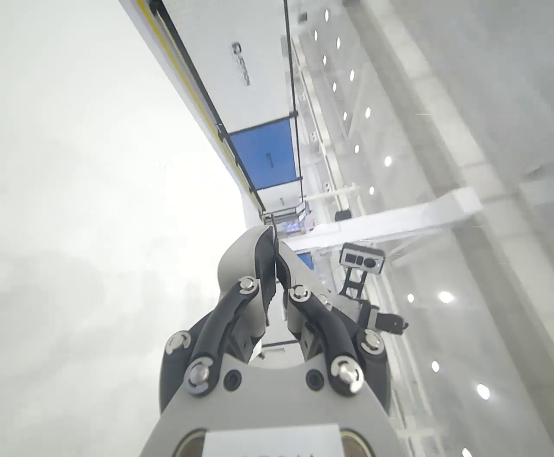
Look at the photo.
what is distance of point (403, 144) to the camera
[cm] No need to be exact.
Roughly 349 cm from the viewpoint.
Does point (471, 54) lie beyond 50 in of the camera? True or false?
true
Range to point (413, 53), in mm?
Estimated at 3170 mm.
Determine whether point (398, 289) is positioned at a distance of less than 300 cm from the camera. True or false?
false
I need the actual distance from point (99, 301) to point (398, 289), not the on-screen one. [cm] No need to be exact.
The distance is about 517 cm.
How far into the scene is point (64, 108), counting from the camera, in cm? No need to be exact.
I'd estimate 17 cm.
